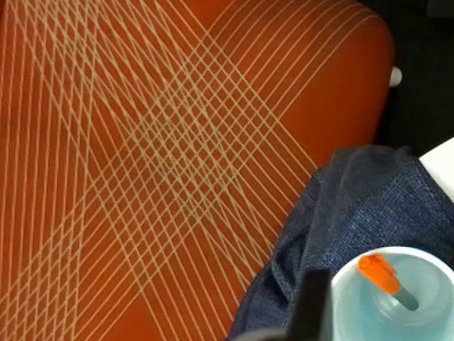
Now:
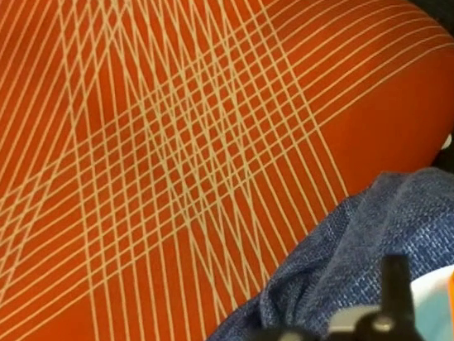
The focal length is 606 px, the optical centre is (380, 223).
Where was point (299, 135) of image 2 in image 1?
[265, 130]
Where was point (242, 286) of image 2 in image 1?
[255, 258]
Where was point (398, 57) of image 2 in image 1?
[326, 43]
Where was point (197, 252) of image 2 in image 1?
[212, 241]
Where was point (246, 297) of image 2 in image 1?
[261, 266]
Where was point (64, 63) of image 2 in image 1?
[61, 118]
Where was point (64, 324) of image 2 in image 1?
[129, 319]
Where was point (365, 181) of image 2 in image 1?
[327, 154]
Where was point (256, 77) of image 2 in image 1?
[217, 91]
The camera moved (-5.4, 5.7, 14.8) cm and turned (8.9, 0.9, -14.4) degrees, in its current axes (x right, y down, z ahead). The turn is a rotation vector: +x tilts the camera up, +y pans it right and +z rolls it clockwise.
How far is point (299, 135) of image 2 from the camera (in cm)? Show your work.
Match in image 1: (265, 130)
Lens distortion: small
Corrected for the turn = (265, 130) rotated by (-8.9, -0.9, 14.4) degrees = (272, 197)
Shift in y = 197 - 135 = 62 px
Pixels from centre = 197 - 223 = -26 px
Depth = (focal length · move down - pixels from centre · move ahead) / shift = (606 · 5.7 - (-26) · 14.8) / 62 = (3454.2 - (-384.8)) / 62 = 3839 / 62 = 61.9 cm
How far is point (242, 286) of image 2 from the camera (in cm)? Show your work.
Match in image 1: (255, 258)
Lens distortion: small
Corrected for the turn = (255, 258) rotated by (-8.9, -0.9, 14.4) degrees = (226, 319)
Shift in y = 319 - 286 = 33 px
Pixels from centre = 319 - 223 = 96 px
Depth = (focal length · move down - pixels from centre · move ahead) / shift = (606 · 5.7 - 96 · 14.8) / 33 = (3454.2 - 1420.8) / 33 = 2033.4 / 33 = 61.6 cm
